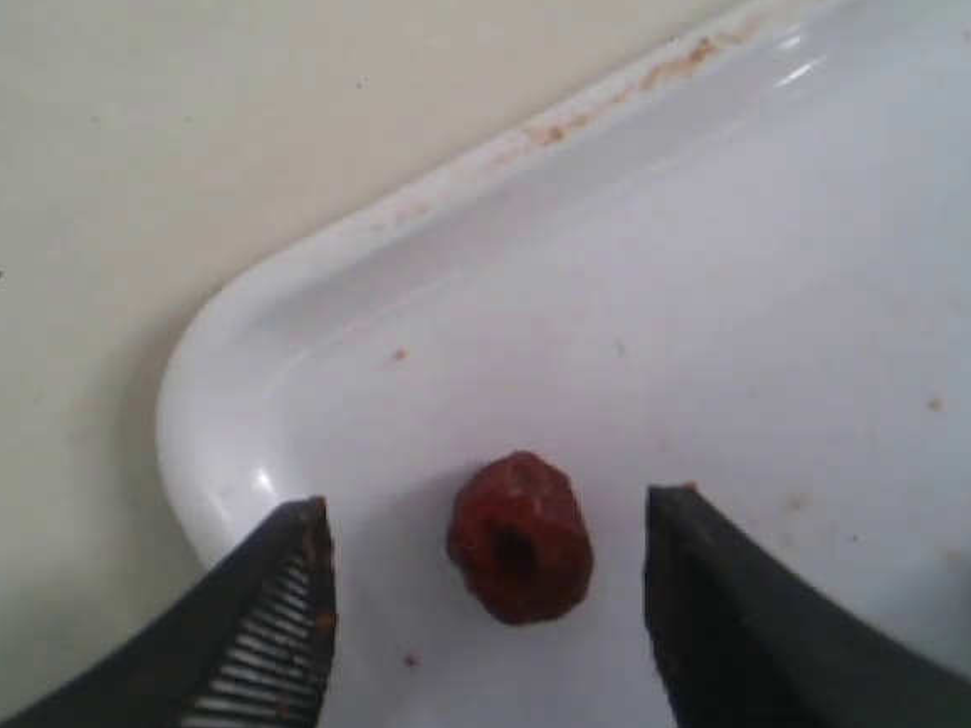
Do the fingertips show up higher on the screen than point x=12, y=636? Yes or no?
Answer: Yes.
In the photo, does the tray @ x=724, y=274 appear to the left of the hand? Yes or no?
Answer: No.
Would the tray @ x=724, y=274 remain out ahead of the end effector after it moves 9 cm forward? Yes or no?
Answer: No.
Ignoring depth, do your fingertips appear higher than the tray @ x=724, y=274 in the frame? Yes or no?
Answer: No.
